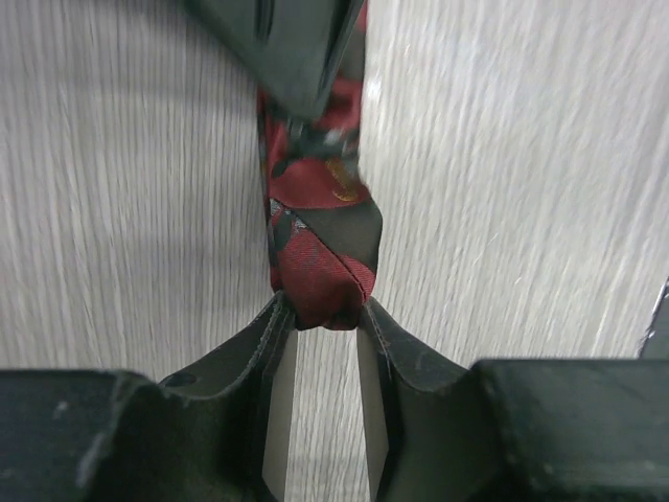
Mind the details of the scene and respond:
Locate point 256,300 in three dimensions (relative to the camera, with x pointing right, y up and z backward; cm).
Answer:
(-3.4, -2.0, -17.7)

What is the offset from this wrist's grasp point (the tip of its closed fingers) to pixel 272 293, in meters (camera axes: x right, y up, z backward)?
(-0.024, 0.001, -0.028)

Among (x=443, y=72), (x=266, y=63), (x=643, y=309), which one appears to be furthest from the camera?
(x=643, y=309)

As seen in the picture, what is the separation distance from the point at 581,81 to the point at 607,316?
116 mm

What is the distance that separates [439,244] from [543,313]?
0.067m

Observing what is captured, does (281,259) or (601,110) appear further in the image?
(601,110)

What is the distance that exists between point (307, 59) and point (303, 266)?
0.203 ft

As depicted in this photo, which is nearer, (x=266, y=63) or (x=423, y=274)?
(x=266, y=63)

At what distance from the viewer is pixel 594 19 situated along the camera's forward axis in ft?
0.531

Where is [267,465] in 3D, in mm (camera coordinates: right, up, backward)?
(-13, -41, -80)

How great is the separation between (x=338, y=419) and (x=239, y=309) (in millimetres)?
76

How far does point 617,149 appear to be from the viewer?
0.180m

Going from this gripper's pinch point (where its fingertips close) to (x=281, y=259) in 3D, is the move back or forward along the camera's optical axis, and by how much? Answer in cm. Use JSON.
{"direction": "back", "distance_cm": 2.6}

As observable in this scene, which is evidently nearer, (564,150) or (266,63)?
(266,63)

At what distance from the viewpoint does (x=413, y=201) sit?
174 millimetres

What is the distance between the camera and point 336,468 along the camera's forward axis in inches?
8.26

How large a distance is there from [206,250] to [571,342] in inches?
7.22

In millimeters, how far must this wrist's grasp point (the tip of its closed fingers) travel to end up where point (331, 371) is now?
57

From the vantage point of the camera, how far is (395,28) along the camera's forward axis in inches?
6.02

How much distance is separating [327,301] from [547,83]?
0.426ft

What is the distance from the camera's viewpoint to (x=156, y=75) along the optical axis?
0.147 m

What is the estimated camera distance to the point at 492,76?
16.3cm

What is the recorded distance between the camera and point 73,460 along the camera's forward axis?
30 mm

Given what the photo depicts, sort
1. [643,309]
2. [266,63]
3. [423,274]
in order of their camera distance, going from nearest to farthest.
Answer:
[266,63] < [423,274] < [643,309]

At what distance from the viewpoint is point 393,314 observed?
18.8 centimetres

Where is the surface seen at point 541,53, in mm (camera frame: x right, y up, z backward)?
(83, 80, -163)

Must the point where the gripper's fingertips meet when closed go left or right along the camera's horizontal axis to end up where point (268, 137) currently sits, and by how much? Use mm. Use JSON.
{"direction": "left", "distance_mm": 21}
